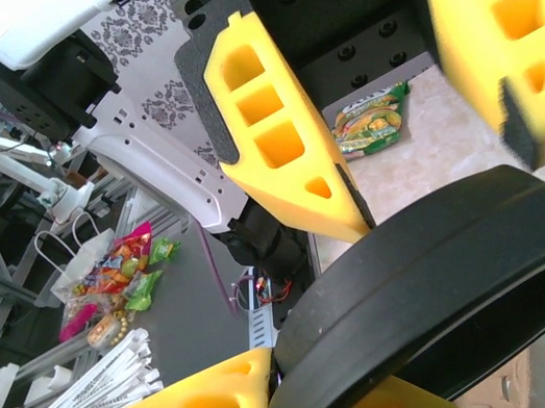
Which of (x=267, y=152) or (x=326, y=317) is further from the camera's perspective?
(x=267, y=152)

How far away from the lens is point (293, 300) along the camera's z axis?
1.838 feet

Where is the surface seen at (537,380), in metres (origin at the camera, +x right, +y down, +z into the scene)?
(0.228, 0.152, 0.333)

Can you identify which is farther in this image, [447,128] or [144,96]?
[144,96]

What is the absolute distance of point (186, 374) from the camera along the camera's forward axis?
620 mm

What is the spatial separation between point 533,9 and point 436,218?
2.36 inches

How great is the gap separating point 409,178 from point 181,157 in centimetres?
31.2

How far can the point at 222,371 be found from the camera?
0.261 ft

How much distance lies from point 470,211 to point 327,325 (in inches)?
1.11

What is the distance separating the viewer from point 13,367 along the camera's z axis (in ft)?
3.00

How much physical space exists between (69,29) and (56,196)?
134.7cm

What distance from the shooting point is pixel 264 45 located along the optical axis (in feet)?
0.35

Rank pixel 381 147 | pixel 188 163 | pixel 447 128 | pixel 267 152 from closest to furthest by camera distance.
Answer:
1. pixel 267 152
2. pixel 188 163
3. pixel 447 128
4. pixel 381 147

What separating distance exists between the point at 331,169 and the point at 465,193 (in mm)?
35

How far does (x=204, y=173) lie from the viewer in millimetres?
478

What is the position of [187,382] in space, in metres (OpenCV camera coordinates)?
(-0.016, 0.033, 0.076)

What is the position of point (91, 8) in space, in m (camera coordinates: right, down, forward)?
(-0.113, -0.122, 0.264)

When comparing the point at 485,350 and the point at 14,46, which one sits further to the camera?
the point at 14,46

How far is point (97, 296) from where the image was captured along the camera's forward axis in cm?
84.5

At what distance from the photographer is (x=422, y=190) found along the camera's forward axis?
1.775ft

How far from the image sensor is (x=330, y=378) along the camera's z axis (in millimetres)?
52

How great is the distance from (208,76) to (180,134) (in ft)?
2.23

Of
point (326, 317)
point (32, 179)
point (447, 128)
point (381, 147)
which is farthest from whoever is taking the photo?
point (32, 179)
